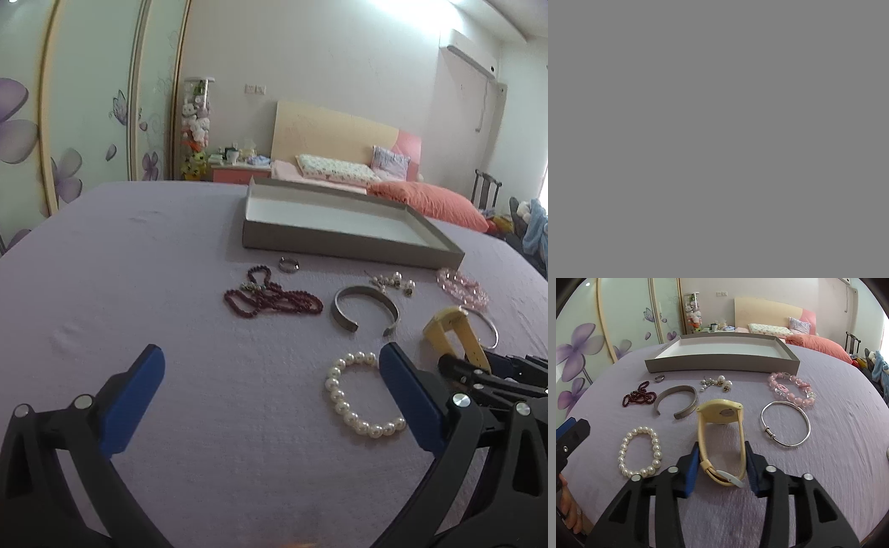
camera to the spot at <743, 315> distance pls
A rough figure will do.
1616mm
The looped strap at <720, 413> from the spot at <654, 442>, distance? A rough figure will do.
84mm
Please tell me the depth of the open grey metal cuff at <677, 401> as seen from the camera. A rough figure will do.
183mm
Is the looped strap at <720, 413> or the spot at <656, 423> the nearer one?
the looped strap at <720, 413>
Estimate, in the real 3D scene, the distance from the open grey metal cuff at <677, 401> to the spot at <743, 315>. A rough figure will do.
2156mm
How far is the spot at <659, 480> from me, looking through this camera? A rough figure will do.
63mm
